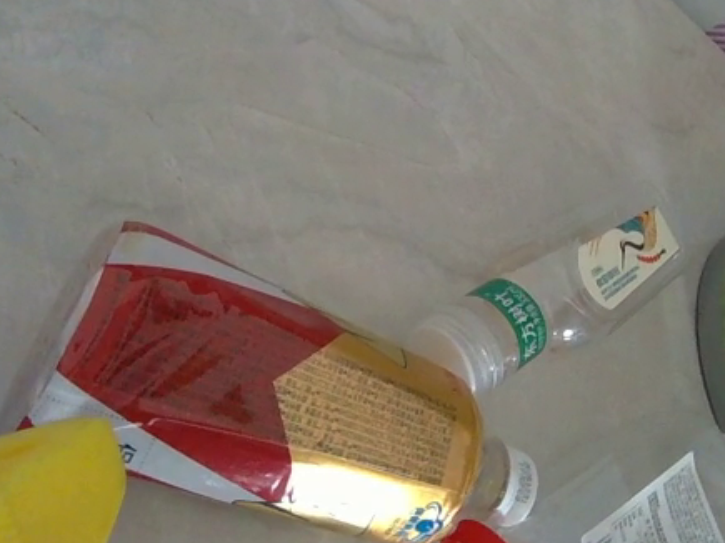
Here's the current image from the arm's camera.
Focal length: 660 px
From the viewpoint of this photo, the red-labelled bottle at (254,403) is 18.7 centimetres away.
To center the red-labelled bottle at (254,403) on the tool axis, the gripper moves 5.5 centimetres left and 6.2 centimetres down.
